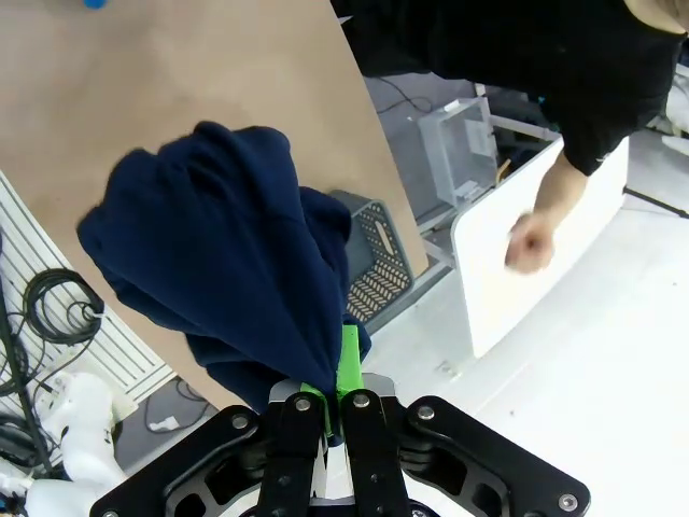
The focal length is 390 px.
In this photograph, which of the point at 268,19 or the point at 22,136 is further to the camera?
the point at 268,19

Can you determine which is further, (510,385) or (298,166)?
(510,385)

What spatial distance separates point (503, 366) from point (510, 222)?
974 mm

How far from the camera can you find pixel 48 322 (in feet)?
2.10

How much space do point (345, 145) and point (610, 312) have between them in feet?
5.91

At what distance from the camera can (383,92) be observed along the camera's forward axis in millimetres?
1669

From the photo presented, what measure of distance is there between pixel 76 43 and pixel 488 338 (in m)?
1.36

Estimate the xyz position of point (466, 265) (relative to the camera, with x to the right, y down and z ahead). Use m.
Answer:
(0.335, -0.009, 1.029)

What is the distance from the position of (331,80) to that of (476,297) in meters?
0.77

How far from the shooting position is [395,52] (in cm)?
71.6

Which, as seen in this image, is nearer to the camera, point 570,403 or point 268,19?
point 268,19

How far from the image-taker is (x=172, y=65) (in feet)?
1.60

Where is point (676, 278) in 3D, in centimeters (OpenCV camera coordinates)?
(191.7, 5.4, 165.3)

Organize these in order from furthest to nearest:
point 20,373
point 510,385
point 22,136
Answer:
point 510,385
point 20,373
point 22,136

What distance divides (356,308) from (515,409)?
1242mm

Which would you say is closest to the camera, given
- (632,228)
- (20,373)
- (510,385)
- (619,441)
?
(20,373)

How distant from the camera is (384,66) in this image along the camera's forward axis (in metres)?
0.79

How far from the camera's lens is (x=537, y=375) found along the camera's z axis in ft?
5.43

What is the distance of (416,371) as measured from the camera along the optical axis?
1.93 meters

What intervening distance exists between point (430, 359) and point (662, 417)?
4.052 feet

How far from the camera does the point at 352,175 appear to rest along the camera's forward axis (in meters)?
0.73

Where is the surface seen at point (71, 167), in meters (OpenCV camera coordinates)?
(-0.405, -0.151, 0.467)

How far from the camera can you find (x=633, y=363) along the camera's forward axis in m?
1.47
